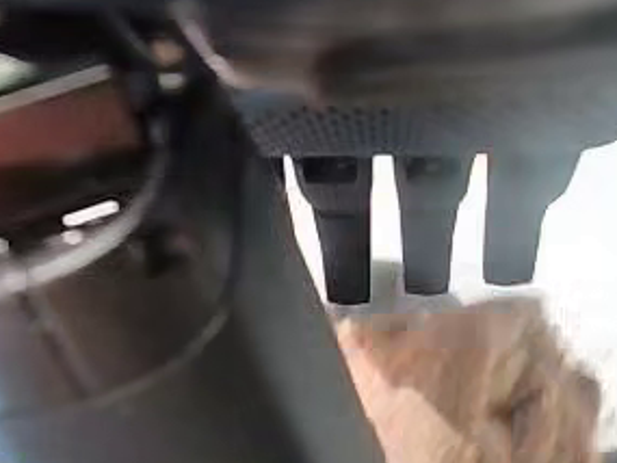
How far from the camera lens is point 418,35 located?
0.055 m

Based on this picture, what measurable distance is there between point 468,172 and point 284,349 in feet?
0.162

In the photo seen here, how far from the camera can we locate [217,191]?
0.062 m

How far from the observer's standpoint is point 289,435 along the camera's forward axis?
6.6cm

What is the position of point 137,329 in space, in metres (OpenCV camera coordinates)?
(-0.015, 0.009, 0.057)

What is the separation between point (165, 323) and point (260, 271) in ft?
0.037

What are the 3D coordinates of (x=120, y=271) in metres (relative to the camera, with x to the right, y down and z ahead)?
(-0.015, 0.003, 0.055)

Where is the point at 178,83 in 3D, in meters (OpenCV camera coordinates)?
(-0.011, -0.013, 0.063)

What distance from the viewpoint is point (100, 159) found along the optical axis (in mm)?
60

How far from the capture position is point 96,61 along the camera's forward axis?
0.190 feet

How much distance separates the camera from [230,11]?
56 mm

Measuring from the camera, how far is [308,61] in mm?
60

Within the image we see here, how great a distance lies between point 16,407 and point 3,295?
0.011 m

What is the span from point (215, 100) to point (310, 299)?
2.2cm

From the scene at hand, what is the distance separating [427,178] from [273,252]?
41 millimetres

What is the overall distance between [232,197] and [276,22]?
16 millimetres

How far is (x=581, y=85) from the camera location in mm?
61

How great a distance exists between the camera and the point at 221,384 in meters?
0.061
